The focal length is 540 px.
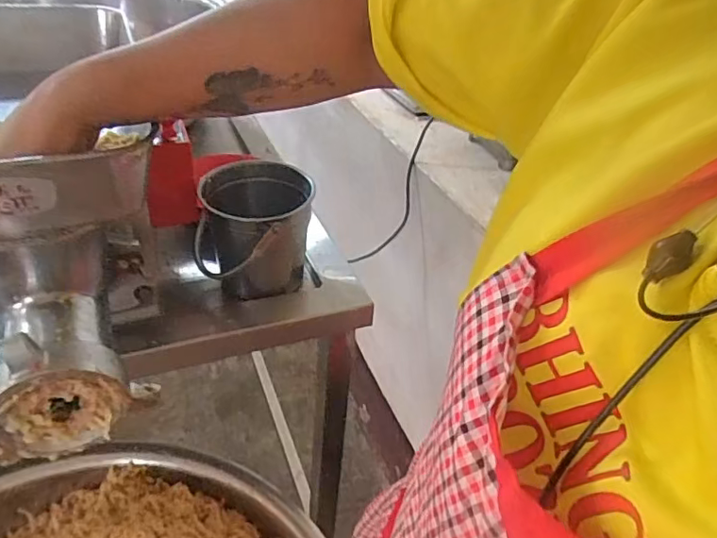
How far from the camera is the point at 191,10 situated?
1251 millimetres

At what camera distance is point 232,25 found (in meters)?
0.34

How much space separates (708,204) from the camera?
187mm

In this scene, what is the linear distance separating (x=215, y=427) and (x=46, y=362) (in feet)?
3.81

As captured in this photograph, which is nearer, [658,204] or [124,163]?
[658,204]

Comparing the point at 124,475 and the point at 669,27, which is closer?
the point at 669,27

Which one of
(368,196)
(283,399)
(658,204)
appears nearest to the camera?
(658,204)

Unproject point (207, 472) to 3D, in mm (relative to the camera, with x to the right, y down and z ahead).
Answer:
(-188, 253, 680)

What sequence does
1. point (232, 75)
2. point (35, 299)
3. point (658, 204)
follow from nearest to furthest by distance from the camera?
1. point (658, 204)
2. point (232, 75)
3. point (35, 299)

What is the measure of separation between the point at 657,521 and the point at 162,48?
0.35 meters

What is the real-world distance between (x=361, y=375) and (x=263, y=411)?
29.0 centimetres

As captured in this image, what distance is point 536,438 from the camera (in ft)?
0.74

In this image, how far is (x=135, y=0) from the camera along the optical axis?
1.22m

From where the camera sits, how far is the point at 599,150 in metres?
0.23

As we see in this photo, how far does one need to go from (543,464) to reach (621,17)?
0.635 ft

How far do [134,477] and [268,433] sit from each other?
0.82 m

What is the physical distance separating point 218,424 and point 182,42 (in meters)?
1.28

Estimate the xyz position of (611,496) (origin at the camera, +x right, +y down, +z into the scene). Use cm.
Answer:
(8.8, 7.9, 18.9)

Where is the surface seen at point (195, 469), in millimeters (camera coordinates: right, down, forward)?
(-203, 250, 682)

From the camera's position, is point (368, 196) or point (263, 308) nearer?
point (263, 308)

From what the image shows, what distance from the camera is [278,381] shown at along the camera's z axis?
157.4cm

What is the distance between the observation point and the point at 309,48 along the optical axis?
1.181 ft

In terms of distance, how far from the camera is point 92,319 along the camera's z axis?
42.5 centimetres
